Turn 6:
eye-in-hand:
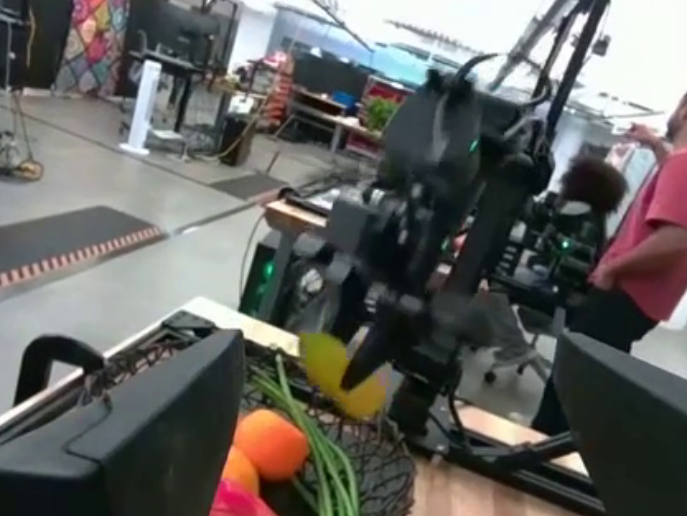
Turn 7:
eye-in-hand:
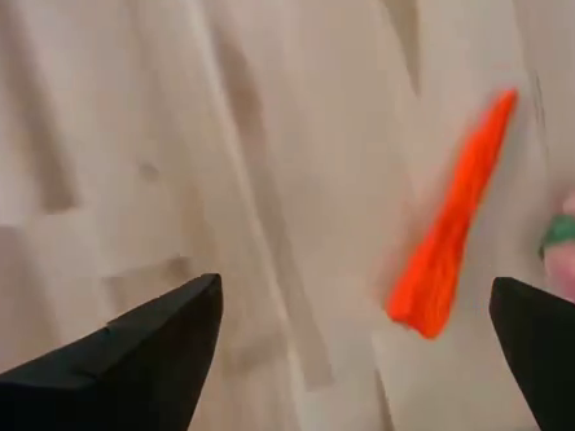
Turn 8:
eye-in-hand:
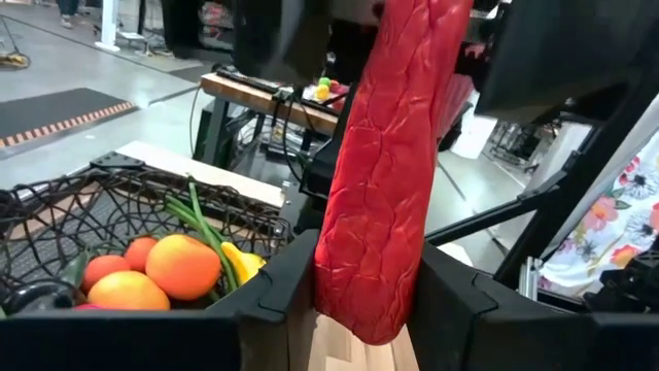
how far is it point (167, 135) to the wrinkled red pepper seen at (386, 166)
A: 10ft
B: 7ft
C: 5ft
A
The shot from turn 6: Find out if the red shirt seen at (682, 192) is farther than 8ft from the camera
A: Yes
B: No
B
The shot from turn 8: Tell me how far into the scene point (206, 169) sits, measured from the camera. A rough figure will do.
2ft
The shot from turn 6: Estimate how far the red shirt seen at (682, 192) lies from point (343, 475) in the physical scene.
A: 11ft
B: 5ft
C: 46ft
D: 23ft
B
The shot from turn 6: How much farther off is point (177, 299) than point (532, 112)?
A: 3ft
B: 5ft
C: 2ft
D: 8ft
D
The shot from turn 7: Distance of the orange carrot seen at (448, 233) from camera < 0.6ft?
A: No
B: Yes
A
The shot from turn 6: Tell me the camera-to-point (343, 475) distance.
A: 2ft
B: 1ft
A
